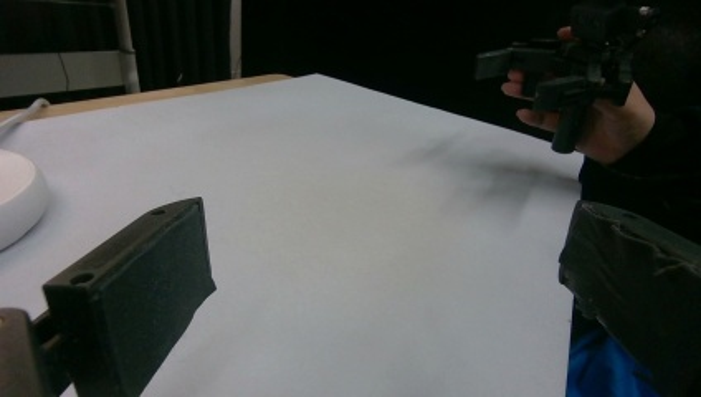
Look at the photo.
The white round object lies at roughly 21.5 cm from the camera.
